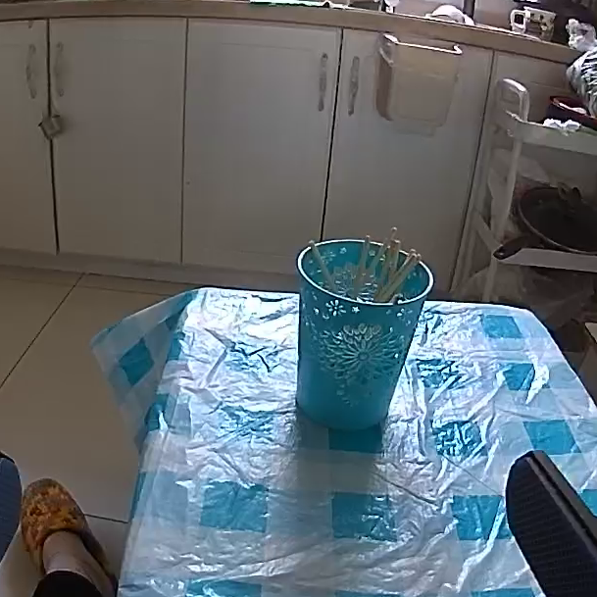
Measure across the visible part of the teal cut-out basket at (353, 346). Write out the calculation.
True span ≈ 10.8 cm
Edges: (299, 317), (406, 355)
Span in the image = √((406 - 299)² + (355 - 317)²) = 114 px
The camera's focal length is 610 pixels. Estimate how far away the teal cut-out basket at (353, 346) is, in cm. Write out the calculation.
Distance from the camera = focal length × true span / span in the image = 610 × 10.8 / 114 = 57.8 cm
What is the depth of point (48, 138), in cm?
150.6
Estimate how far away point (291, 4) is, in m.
1.308
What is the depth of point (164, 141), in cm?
149.4
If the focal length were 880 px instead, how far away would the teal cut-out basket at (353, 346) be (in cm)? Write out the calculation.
Distance from the camera = focal length × true span / span in the image = 880 × 10.8 / 114 = 83.4 cm
